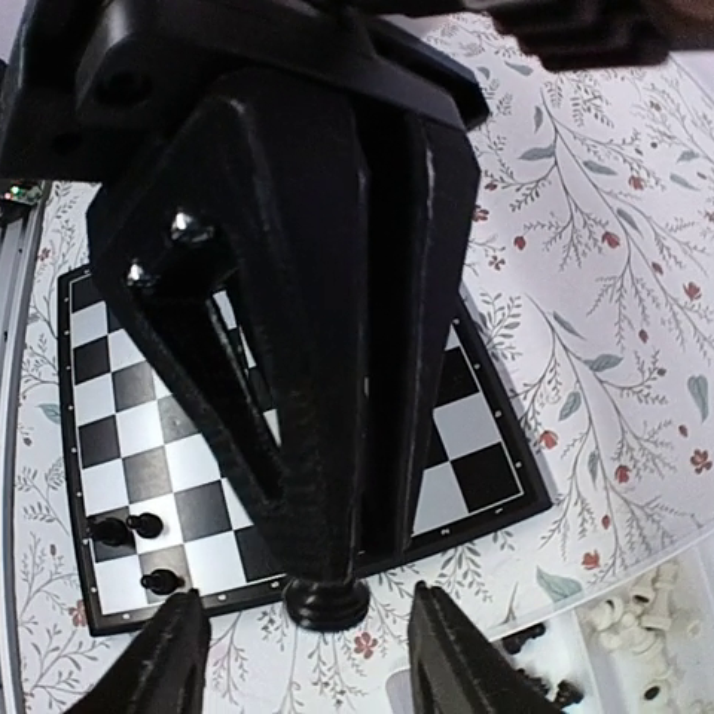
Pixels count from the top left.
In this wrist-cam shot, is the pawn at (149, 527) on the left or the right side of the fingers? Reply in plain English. Going by the photo, left.
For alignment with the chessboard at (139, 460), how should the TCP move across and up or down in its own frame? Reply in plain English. The gripper should go 10.1 centimetres left and 10.2 centimetres down.
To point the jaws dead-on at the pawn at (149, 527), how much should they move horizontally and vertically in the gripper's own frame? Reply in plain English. To center the pawn at (149, 527) on the tool axis, the gripper moves 8.8 centimetres left and 12.3 centimetres down.
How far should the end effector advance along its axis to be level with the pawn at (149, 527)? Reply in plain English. Around 14.6 centimetres forward.
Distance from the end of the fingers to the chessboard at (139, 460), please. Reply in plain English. I'd put it at 23.4 centimetres.
